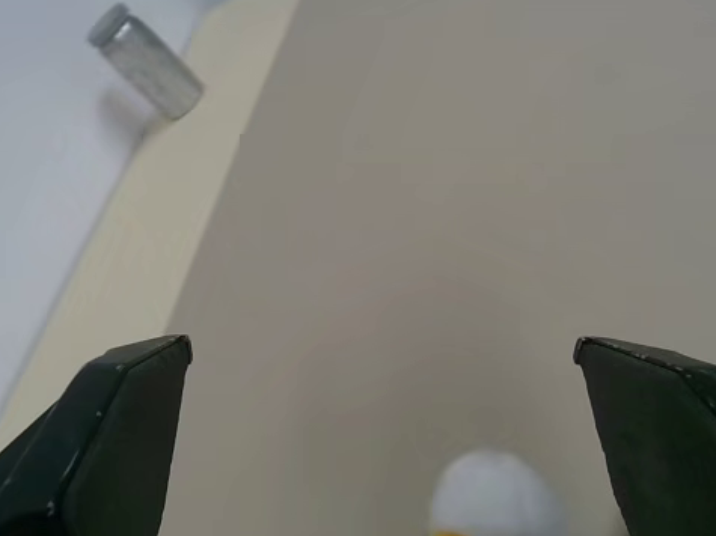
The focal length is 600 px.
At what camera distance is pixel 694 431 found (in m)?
0.072

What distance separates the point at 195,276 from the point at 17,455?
0.447m

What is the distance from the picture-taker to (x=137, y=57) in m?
0.686

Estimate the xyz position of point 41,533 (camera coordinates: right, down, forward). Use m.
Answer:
(-0.031, 0.026, 0.055)

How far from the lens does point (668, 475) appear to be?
76 mm

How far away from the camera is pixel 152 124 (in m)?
0.757

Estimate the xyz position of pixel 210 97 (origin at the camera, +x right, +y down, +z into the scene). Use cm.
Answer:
(-17.0, -19.7, 68.9)

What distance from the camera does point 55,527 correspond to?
0.055 m

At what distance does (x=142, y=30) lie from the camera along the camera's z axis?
68.0 centimetres

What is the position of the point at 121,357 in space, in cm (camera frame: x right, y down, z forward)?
(-3.2, 1.2, 7.8)

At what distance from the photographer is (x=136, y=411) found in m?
0.074

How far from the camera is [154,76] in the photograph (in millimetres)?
699

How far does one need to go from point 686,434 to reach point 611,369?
0.022 metres

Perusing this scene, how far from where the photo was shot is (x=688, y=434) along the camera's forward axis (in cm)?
7.3
